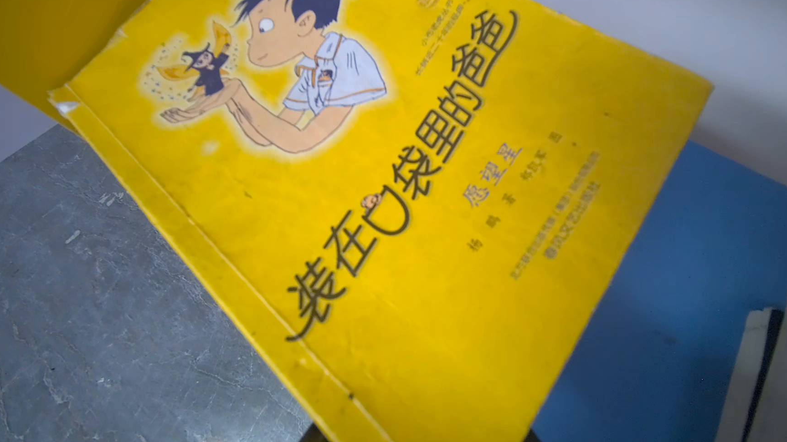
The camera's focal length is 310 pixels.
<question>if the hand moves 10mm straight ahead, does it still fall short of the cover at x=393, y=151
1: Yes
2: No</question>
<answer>1</answer>
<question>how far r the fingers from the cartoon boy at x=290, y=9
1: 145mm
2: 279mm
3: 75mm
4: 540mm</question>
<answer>1</answer>
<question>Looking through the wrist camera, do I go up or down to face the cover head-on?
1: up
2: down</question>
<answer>1</answer>
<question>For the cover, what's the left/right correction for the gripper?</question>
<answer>Left by 8mm</answer>
